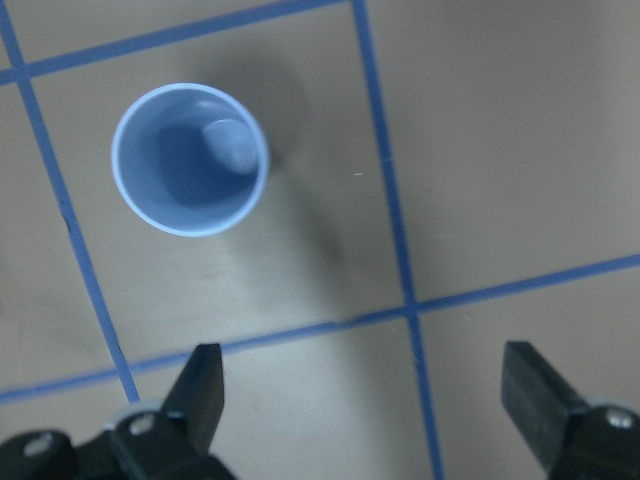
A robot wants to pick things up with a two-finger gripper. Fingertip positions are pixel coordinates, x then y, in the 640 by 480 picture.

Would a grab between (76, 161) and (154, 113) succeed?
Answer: No

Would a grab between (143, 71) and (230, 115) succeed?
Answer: No

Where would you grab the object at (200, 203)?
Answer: [[138, 220], [274, 203]]

